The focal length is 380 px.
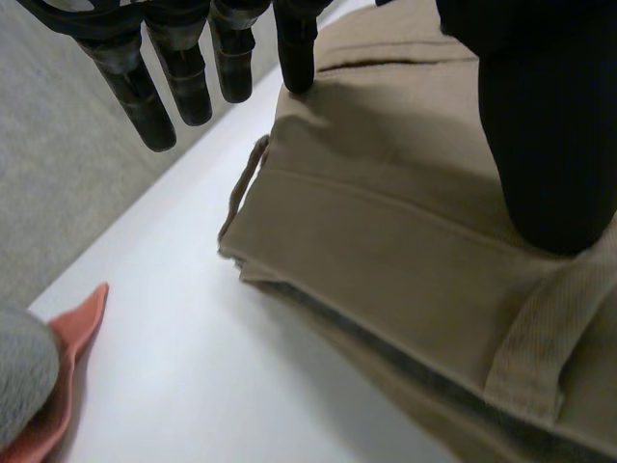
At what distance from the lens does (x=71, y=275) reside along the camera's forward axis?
517 mm

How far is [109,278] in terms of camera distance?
1.343 ft

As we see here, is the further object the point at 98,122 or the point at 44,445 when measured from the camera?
the point at 98,122

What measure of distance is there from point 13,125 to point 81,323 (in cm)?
32.2

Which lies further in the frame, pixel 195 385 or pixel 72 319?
pixel 72 319

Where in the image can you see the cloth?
[386, 251]

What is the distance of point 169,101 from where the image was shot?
592 millimetres

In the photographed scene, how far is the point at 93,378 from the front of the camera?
0.279 metres

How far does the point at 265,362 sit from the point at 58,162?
0.494 meters

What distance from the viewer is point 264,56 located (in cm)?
67.6

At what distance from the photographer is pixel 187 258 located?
0.331 metres

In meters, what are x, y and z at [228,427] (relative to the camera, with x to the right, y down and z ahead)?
(-0.039, 0.093, 0.181)

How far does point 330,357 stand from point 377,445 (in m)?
0.046

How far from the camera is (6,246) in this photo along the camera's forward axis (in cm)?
50.8

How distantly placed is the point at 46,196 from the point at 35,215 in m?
0.031

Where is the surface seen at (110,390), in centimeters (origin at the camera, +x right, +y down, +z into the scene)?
(-13.6, 10.6, 25.7)

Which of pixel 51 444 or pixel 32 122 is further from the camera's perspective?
pixel 32 122

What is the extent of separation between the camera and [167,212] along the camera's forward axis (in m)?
0.450
